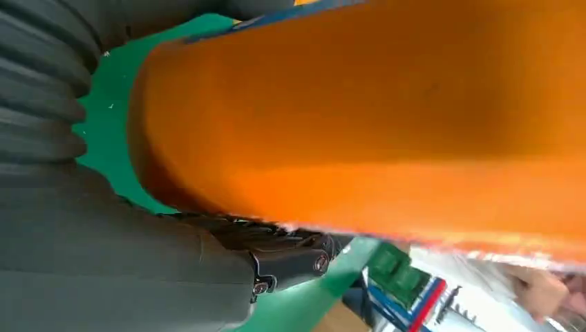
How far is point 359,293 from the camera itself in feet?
2.50

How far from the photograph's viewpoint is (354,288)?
76.6 centimetres

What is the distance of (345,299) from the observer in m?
0.75

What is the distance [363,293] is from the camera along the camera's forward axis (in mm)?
763

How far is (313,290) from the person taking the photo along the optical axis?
0.57 metres

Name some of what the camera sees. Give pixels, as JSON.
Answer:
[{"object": "bottle", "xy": [380, 111]}]
